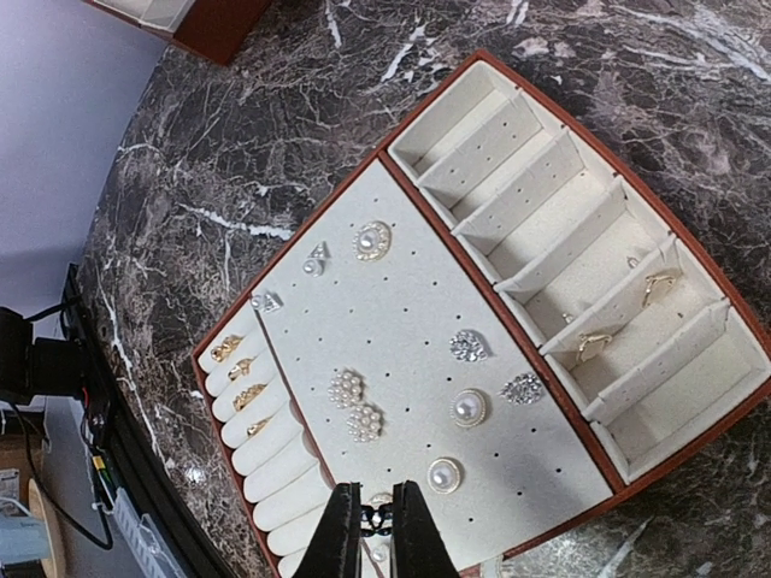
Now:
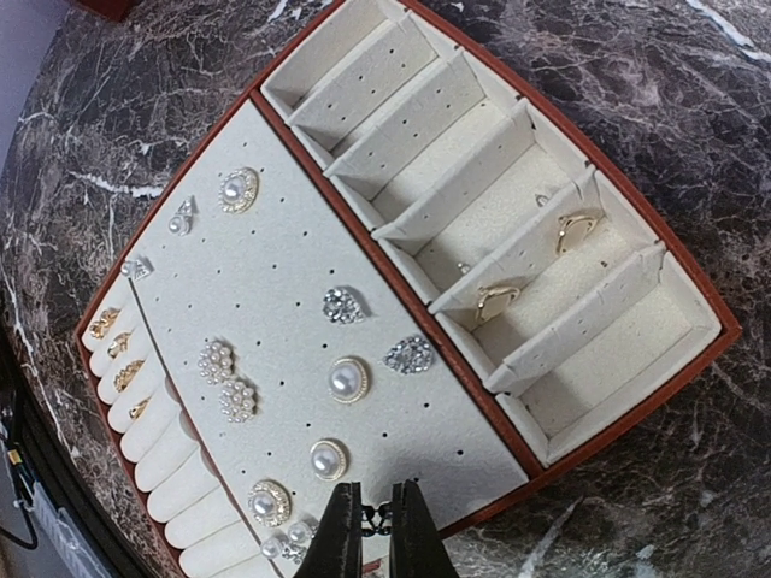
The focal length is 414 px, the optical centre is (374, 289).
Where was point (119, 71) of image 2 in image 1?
[230, 114]
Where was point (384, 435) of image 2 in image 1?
[496, 455]
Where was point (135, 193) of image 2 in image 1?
[253, 231]
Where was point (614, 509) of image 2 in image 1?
[680, 528]
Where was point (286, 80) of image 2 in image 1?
[409, 142]
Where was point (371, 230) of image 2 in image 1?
[493, 284]
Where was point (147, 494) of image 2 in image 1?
[254, 504]
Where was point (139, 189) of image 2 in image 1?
[257, 228]
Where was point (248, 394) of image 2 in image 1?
[376, 418]
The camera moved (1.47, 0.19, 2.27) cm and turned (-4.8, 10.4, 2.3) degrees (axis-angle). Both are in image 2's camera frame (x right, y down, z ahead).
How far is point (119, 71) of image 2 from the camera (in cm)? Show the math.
Match in image 1: (230, 114)
Lens distortion: too large to triangulate
Estimated depth ≈ 22.2 cm
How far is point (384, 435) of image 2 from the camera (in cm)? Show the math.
Match in image 1: (496, 455)
Lens distortion: too large to triangulate
Estimated depth ≈ 10.2 cm
